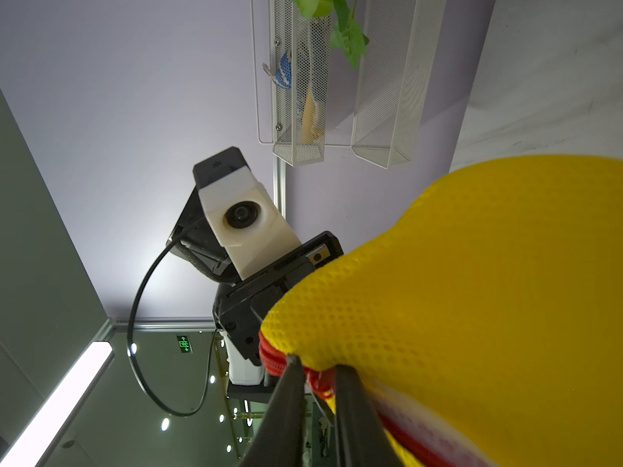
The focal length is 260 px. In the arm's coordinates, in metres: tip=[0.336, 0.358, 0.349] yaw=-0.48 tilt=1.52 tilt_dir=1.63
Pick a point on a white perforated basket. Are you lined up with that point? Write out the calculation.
White perforated basket: at (408, 70)
Spot straight below the gripper: right of the picture
Gap right in the picture ~ -0.094 m
Gap up in the picture ~ 0.397 m
Picture right, in the arm's axes = (cos(yaw), sin(yaw)) = (cos(-0.48), sin(-0.48)) = (0.887, -0.462)
Picture up, in the arm's axes = (-sin(yaw), cos(yaw)) = (0.462, 0.887)
Move = gap right * picture right + gap up * picture up = -0.094 * (0.887, -0.462) + 0.397 * (0.462, 0.887) = (0.100, 0.396) m
Goal = tip + move = (0.336, 0.358) + (0.100, 0.396) = (0.436, 0.754) m
Length of the move = sqrt(0.100**2 + 0.396**2) = 0.408 m
Lined up (within 0.02 m)? 0.408 >= 0.02, so no
